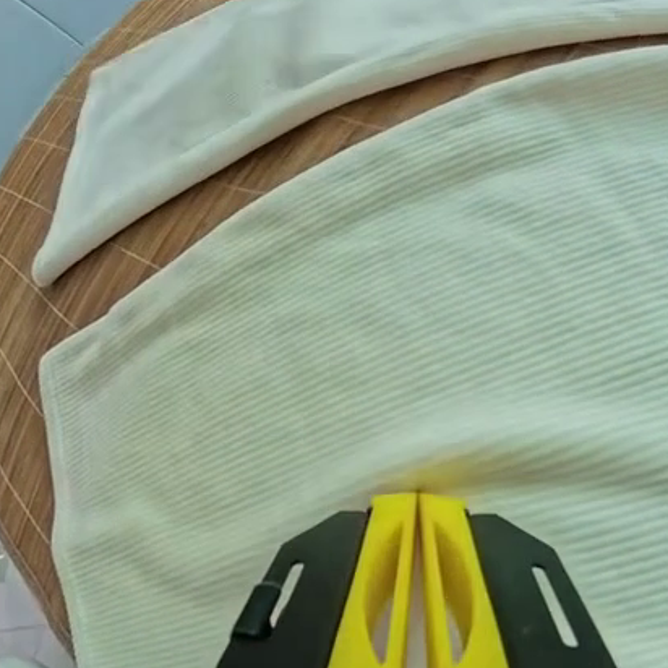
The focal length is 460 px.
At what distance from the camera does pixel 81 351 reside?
0.333 m

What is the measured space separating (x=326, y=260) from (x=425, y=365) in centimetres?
8.6

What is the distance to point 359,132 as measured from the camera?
1.002ft

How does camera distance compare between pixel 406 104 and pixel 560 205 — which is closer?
pixel 560 205

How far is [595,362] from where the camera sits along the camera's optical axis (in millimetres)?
183

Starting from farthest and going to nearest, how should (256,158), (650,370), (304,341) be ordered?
(256,158), (304,341), (650,370)

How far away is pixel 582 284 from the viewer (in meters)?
0.199

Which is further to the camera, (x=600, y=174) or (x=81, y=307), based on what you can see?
(x=81, y=307)

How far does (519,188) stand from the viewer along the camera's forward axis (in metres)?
0.230

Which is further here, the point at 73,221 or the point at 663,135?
the point at 73,221

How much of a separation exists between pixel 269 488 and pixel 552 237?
0.618 feet

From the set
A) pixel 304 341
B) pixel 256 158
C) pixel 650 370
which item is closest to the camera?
pixel 650 370

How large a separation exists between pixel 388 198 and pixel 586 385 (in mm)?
145

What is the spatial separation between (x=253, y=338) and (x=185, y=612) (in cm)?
15.9

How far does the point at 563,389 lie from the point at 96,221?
0.399 m

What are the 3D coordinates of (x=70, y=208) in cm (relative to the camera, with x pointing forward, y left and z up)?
(44.7, 26.7, 14.7)

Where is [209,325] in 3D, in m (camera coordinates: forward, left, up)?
(0.282, 0.075, 0.008)

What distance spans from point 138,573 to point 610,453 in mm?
268

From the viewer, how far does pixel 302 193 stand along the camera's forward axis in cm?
28.5

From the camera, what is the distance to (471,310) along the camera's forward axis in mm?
217

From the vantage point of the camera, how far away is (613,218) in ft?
0.669

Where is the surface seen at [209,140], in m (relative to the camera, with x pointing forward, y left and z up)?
(0.365, 0.100, 0.159)

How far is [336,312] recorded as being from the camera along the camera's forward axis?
0.811ft
